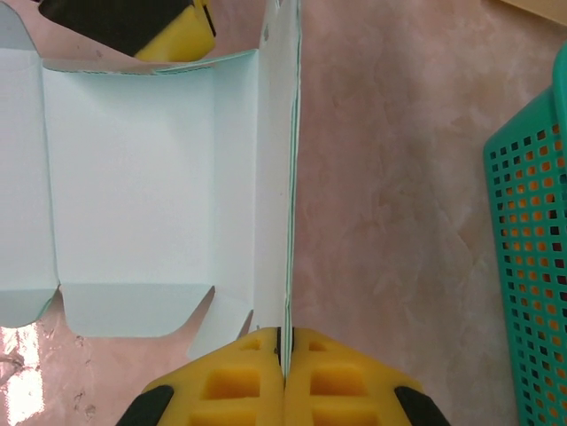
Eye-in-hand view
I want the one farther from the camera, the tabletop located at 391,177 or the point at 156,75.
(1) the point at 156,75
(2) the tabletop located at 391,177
(2) the tabletop located at 391,177
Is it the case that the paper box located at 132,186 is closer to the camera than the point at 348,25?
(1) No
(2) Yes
(2) Yes
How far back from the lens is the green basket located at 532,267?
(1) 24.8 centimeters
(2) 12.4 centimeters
(1) 24.8 centimeters
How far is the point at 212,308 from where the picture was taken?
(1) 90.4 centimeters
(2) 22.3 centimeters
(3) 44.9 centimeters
(2) 22.3 centimeters
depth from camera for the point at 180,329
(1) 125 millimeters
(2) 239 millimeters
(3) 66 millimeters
(2) 239 millimeters
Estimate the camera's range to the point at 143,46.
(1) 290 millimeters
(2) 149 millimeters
(2) 149 millimeters
